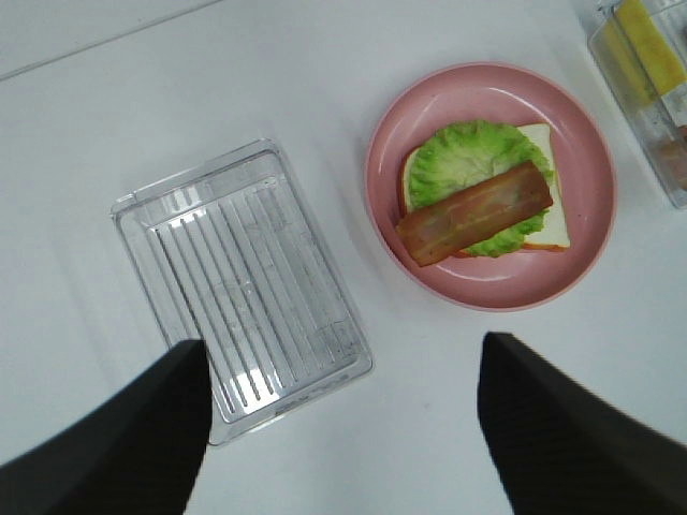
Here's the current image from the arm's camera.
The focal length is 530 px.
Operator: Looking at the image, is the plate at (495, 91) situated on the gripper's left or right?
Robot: right
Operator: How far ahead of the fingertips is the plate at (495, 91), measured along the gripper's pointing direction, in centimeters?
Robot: about 37.6 cm
